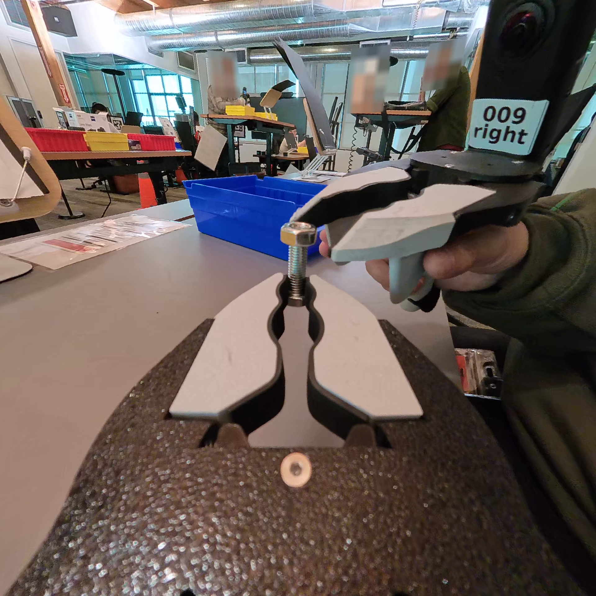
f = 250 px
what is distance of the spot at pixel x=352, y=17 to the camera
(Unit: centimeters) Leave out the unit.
444.5
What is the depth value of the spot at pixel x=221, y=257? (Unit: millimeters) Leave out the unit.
444
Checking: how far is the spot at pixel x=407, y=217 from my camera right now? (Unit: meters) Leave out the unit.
0.109
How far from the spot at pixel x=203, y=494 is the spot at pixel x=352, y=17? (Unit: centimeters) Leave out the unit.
675.2
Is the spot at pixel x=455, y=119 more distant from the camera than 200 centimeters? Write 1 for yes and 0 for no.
1
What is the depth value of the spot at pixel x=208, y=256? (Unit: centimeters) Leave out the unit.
44.1
